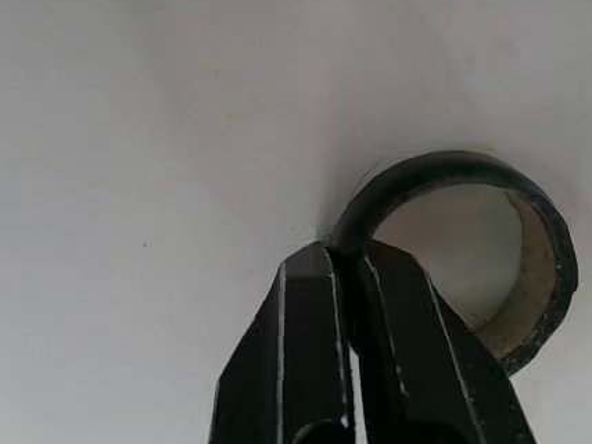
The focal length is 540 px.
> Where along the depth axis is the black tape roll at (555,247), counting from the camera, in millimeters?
roughly 97 millimeters
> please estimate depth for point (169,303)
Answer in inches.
roughly 4.1 inches
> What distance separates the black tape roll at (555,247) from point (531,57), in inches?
roughly 1.3 inches
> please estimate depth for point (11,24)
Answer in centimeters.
roughly 8.8 centimeters
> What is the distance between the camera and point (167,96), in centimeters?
roughly 9.1 centimeters
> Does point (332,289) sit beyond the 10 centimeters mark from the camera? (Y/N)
N
